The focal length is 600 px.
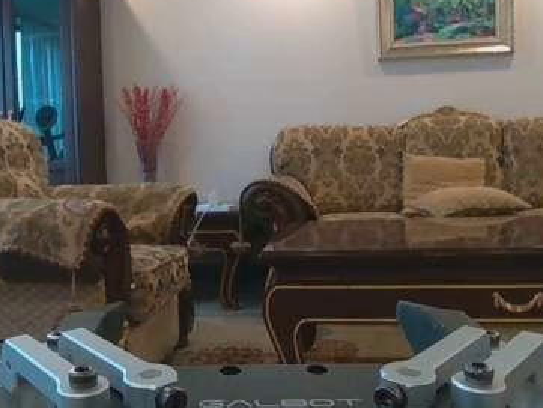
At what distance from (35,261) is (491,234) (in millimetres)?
1335

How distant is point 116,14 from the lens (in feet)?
12.741

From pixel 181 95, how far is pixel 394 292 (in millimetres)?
2585

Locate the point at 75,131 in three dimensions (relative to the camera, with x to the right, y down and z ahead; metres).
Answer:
(-1.189, -0.439, 3.542)

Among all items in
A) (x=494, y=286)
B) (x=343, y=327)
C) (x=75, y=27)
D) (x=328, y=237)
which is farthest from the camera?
(x=75, y=27)

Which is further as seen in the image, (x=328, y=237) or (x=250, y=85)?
(x=250, y=85)

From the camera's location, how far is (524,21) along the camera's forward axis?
144.14 inches

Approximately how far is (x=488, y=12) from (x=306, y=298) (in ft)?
8.952

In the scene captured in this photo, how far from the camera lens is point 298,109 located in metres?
3.813

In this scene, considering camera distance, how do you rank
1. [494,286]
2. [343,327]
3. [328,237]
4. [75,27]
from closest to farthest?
[494,286], [328,237], [343,327], [75,27]

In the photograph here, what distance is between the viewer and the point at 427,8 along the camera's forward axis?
3.694 m

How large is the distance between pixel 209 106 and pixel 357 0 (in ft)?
3.760

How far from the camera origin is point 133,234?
229.4 centimetres

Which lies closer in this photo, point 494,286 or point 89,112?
point 494,286

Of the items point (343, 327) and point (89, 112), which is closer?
point (343, 327)

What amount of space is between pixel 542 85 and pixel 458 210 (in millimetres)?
1380

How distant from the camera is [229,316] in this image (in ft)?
9.715

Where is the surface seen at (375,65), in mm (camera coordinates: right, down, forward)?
(650, -871, 3758)

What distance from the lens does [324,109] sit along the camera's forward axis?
149.62 inches

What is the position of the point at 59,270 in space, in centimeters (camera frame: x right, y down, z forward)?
(-52.2, 16.3, 144.2)

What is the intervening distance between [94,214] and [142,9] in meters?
2.769

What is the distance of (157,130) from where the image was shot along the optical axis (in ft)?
12.339

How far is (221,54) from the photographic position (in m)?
3.836
